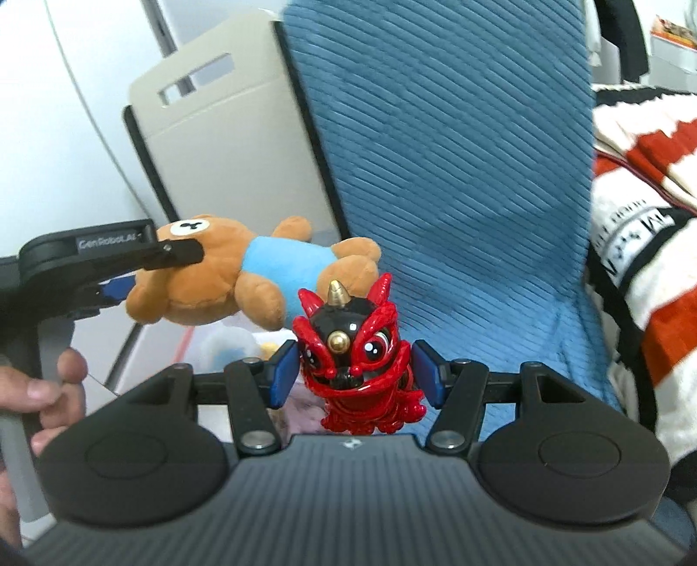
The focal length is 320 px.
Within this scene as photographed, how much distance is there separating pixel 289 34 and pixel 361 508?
36.1cm

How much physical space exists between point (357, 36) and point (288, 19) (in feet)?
0.25

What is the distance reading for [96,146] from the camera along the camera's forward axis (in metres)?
0.46

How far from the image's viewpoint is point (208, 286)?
22.0 centimetres

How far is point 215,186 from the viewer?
0.42 meters

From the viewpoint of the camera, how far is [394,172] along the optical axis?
13.33 inches

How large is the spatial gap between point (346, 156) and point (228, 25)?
0.23 metres

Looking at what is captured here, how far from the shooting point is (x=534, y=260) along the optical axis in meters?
0.39

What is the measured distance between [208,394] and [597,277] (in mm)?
525

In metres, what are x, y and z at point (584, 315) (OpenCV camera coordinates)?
(0.369, 0.066, 0.417)

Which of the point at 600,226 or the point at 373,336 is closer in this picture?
the point at 373,336

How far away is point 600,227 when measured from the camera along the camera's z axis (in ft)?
1.24

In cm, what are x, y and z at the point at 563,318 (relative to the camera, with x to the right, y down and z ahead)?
(33.2, 6.9, 43.3)

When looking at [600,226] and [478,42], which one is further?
[600,226]

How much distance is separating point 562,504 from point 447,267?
15.24 inches

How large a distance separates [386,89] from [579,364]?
447mm

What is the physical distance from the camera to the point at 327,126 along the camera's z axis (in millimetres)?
313

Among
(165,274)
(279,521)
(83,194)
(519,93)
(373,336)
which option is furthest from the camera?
(83,194)

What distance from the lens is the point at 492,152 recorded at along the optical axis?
1.013ft

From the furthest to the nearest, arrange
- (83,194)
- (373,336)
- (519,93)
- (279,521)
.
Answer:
(83,194) > (519,93) > (373,336) > (279,521)

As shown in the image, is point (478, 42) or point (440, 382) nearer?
point (440, 382)

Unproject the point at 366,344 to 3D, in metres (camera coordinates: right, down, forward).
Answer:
(0.004, 0.027, 0.121)

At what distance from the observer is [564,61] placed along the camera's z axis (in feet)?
0.74
